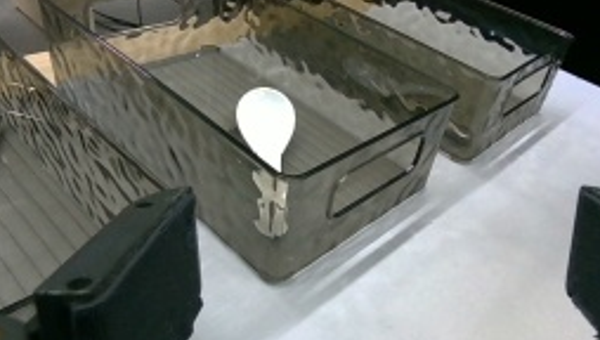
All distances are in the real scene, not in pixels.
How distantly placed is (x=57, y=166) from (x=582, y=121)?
17.62 inches

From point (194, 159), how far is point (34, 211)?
3.87 inches

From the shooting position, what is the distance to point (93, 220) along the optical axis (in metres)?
0.298

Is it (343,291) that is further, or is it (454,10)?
(454,10)

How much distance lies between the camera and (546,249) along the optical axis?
0.326 metres

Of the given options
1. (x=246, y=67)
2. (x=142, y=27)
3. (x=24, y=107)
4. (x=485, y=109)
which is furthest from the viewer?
(x=246, y=67)

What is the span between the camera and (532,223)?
34.5cm

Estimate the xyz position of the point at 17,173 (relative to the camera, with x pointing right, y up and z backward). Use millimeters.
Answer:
(-171, -2, -325)

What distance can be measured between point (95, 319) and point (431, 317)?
0.237 metres

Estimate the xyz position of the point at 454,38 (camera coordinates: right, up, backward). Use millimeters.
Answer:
(160, 135, -518)

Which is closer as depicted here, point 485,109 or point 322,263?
point 322,263

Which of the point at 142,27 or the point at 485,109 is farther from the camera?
the point at 142,27

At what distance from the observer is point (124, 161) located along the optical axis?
0.237 meters

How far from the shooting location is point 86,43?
333 mm

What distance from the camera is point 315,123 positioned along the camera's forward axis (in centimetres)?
41.0

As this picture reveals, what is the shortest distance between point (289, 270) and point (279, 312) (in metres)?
0.023

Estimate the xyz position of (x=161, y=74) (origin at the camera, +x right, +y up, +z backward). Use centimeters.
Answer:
(-11.6, 8.1, -44.7)

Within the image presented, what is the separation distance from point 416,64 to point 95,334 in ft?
1.164

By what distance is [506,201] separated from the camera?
361mm

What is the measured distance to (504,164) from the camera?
15.75 inches

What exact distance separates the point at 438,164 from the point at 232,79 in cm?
19.2

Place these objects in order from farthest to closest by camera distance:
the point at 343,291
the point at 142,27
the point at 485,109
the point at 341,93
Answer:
the point at 142,27, the point at 341,93, the point at 485,109, the point at 343,291

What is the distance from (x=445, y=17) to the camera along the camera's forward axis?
518 mm
